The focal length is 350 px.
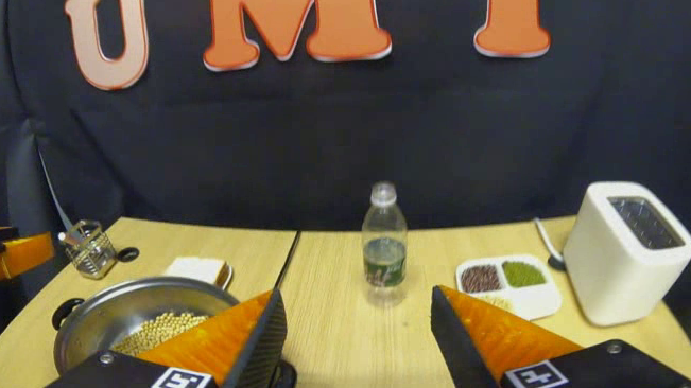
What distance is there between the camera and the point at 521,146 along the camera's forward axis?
0.50m

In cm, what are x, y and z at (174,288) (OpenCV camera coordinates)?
(-20.1, 13.1, 36.7)

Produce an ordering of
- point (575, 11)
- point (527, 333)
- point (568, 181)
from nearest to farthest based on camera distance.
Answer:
point (527, 333), point (575, 11), point (568, 181)

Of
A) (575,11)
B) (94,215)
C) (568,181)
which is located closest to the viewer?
(575,11)

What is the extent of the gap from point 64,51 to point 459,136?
2.769 ft

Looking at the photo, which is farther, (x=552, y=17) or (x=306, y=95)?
(x=306, y=95)

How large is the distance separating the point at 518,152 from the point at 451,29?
24.0 cm

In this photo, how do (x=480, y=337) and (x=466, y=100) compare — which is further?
(x=466, y=100)

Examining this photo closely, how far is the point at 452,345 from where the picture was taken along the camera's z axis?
0.12 metres

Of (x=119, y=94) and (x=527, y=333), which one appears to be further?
(x=119, y=94)

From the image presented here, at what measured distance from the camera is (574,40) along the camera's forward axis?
0.38m

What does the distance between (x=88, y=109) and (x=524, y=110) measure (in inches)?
34.51

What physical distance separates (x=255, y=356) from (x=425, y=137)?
19.22 inches

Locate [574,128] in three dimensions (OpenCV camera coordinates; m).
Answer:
(0.361, -0.110, 0.457)

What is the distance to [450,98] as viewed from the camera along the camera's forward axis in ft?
1.60

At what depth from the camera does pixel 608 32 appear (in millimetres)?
349

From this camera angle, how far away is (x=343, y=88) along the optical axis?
1.701 ft

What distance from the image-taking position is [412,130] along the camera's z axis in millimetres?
533

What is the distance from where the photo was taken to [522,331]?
0.329 feet

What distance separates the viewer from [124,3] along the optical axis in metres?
0.47

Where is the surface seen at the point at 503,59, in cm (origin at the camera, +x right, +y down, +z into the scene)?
(22.9, -21.5, 43.2)

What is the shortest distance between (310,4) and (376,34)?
112mm

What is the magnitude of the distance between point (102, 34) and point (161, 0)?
17.7 cm
